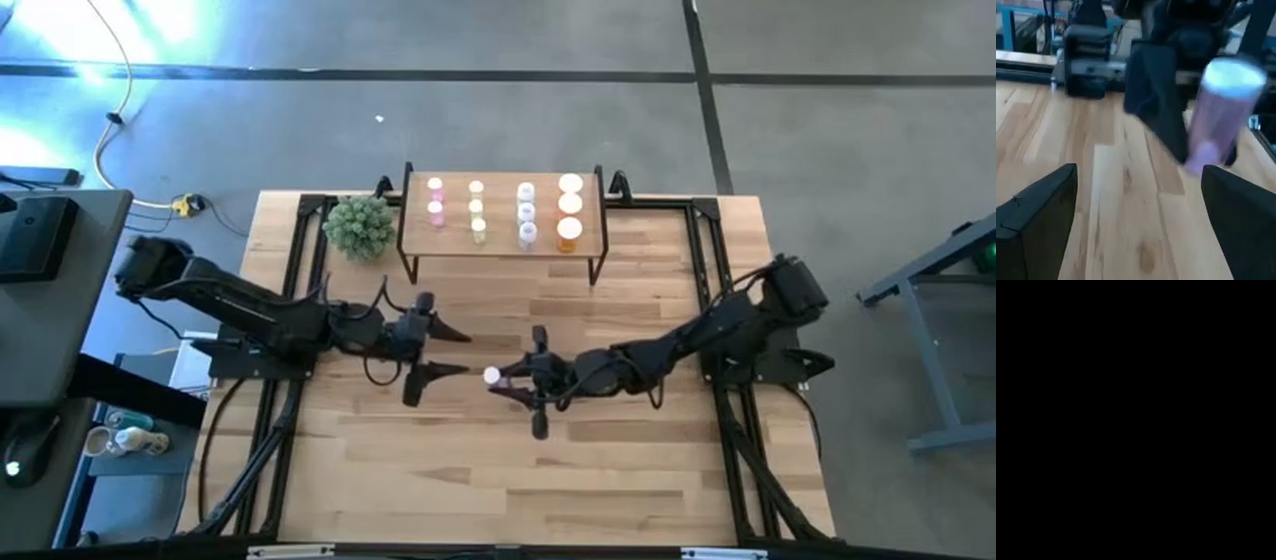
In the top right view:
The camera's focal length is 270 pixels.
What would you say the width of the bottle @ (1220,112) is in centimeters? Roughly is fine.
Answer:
Around 2 centimeters across.
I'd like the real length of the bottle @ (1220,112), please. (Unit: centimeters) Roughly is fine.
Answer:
I'd guess 6 centimeters.
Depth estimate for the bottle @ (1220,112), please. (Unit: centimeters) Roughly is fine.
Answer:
Maybe 13 centimeters.
